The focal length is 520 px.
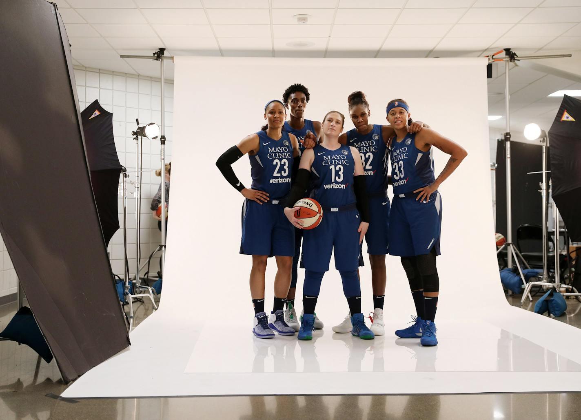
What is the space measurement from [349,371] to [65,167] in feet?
5.62

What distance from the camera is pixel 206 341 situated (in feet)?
10.6

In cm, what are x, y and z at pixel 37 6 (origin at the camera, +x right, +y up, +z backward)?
(-124, 100, -256)

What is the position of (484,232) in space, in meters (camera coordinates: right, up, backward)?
(1.80, -0.21, -4.83)

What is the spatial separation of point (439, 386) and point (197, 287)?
8.54 feet

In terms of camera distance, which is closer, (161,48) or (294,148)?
(294,148)

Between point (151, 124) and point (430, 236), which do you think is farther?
point (151, 124)

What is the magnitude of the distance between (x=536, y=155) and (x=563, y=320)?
5872 millimetres

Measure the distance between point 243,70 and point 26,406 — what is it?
366 centimetres

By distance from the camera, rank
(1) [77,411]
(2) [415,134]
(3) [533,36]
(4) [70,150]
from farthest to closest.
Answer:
1. (3) [533,36]
2. (2) [415,134]
3. (4) [70,150]
4. (1) [77,411]

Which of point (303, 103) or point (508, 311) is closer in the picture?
point (303, 103)

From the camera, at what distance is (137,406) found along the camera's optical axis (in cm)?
209

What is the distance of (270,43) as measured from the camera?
17.1 feet

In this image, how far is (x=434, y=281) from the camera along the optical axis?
3.08 m

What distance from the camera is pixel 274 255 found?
3.33 metres

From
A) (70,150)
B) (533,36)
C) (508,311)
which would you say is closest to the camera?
(70,150)

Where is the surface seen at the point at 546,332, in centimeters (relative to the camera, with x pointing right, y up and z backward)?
(169, -81, -345)

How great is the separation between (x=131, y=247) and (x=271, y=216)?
11.8 feet

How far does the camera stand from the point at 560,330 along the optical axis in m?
3.49

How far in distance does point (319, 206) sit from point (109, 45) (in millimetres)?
3485

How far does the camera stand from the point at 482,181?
4.96m

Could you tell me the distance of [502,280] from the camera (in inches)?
213

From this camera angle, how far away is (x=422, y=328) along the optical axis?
128 inches
